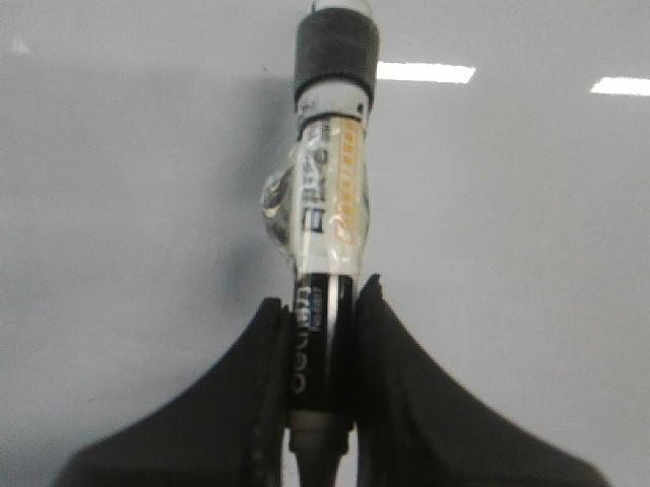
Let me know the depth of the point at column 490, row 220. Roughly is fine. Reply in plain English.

Seen from the camera, the point at column 490, row 220 lies at a depth of 8 in.

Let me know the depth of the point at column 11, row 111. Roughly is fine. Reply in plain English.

Seen from the camera, the point at column 11, row 111 lies at a depth of 6 in.

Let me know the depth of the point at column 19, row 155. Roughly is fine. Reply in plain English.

Seen from the camera, the point at column 19, row 155 lies at a depth of 7 in.

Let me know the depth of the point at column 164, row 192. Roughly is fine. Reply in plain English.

Seen from the camera, the point at column 164, row 192 lies at a depth of 7 in.

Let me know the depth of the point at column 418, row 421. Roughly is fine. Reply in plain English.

Seen from the camera, the point at column 418, row 421 lies at a depth of 3 in.

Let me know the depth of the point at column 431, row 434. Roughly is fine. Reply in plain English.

Seen from the camera, the point at column 431, row 434 lies at a depth of 3 in.

